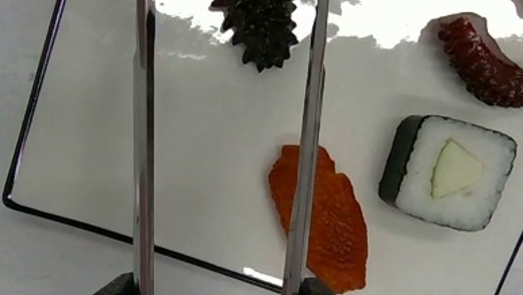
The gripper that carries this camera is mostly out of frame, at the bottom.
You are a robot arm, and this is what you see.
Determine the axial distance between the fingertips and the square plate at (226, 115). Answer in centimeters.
9.2cm along the approach axis.

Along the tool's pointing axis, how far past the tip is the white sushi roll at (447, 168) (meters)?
That'd be 0.067m.

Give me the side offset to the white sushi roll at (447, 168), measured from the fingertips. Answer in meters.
Probably 0.086m right.

